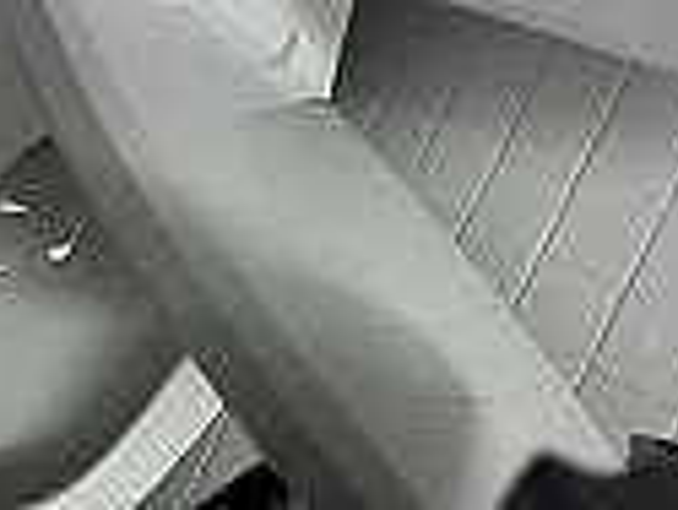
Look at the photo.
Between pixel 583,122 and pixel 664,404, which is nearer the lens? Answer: pixel 664,404
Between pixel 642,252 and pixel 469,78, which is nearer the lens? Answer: pixel 642,252
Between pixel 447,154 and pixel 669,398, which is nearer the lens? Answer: pixel 669,398
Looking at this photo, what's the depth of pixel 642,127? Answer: 471mm
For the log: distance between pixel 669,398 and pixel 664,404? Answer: 7mm
